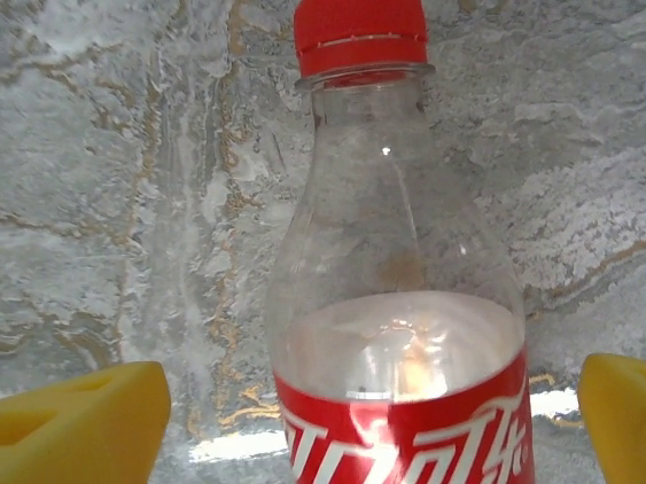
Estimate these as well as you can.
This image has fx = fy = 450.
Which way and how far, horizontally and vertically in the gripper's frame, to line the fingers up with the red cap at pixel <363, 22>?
0.002 m to the left, 0.068 m up.
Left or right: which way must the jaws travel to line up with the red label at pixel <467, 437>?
Right.
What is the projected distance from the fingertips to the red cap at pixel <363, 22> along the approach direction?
0.028 m.
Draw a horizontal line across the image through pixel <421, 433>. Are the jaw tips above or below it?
Above.
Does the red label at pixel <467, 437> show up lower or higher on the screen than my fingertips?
Lower.
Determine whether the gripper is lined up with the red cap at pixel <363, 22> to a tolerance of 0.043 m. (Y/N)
N.
